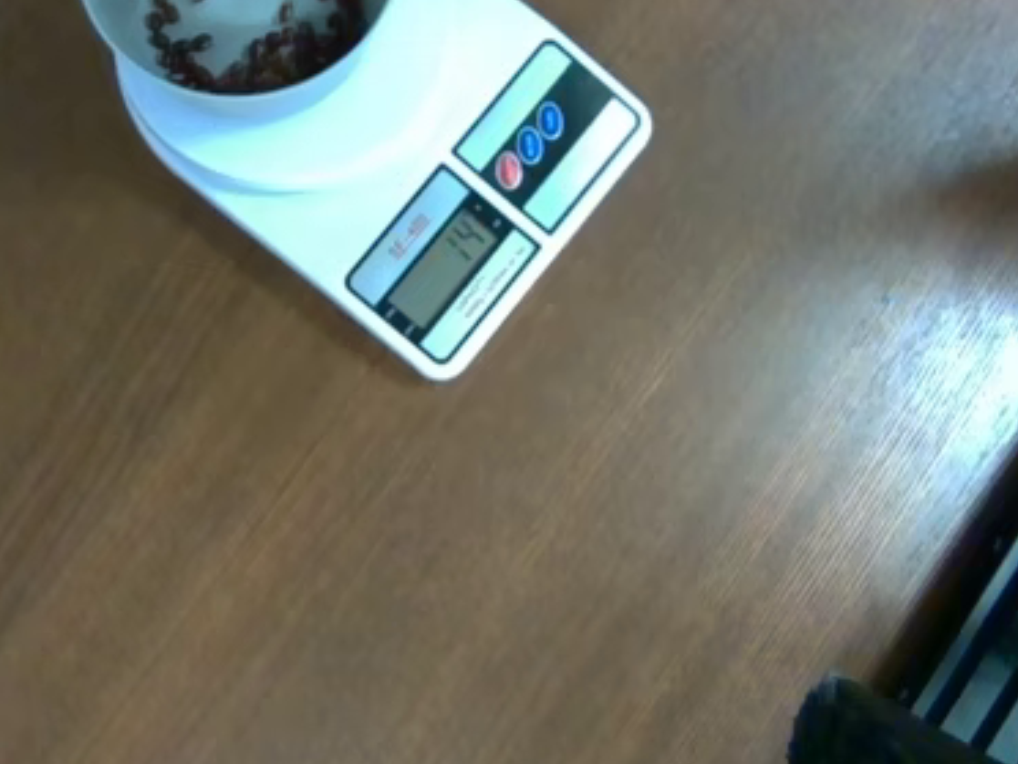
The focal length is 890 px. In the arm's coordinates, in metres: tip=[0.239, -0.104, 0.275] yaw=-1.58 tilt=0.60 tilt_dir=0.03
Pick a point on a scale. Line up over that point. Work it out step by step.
Scale: pixel (420, 187)
Where the gripper would land: (407, 576)
Error right in the picture: about 0.004 m
Error up in the picture: about 0.163 m
Picture right, in the arm's axes = (cos(yaw), sin(yaw)) = (cos(-1.58), sin(-1.58)) = (-0.009, -1.000)
Picture up, in the arm's axes = (-sin(yaw), cos(yaw)) = (1.000, -0.009)
Move = error right * picture right + error up * picture up = 0.004 * (-0.009, -1.000) + 0.163 * (1.000, -0.009) = (0.163, -0.005) m
Target = tip + move = (0.239, -0.104) + (0.163, -0.005) = (0.402, -0.109) m
Length of the move = sqrt(0.163^2 + (-0.005)^2) = 0.163 m
Lined up to begin with (within 0.02 m)? 0.163 >= 0.02, so no
